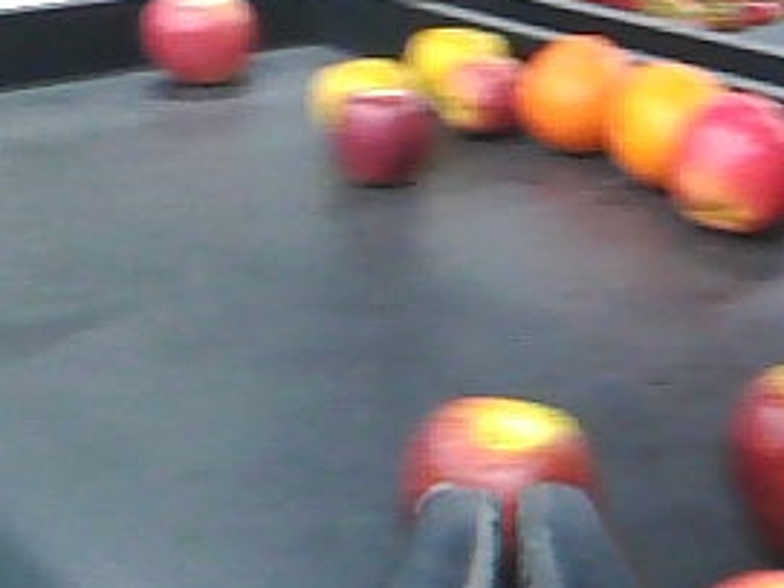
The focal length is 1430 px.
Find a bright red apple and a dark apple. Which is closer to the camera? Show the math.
Bright red apple: at (744, 172), depth ≈ 96.0 cm
Dark apple: at (383, 134), depth ≈ 106.2 cm
Depths: 96.0 < 106.2
Answer: bright red apple
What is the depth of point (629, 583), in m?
0.099
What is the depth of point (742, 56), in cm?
122.9
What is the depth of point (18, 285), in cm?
89.6
